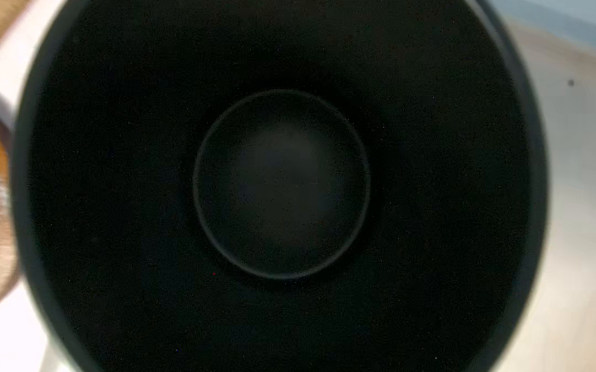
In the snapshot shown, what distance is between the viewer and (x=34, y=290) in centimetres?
6.0

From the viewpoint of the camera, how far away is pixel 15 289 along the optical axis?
0.177 metres

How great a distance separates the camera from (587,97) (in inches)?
6.26

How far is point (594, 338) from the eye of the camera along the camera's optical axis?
17.3cm

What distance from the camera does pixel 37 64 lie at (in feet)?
0.196

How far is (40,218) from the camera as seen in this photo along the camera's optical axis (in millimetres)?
62

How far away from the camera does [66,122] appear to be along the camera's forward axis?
0.068 metres

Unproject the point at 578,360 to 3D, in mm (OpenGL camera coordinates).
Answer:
(120, -70, -175)

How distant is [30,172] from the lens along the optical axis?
0.060 m

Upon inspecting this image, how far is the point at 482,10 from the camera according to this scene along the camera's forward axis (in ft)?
0.213

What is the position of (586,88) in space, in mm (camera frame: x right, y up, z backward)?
(117, 38, -158)

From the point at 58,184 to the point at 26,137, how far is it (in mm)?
11

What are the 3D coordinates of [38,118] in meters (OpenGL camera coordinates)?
(-0.045, 0.011, -0.061)
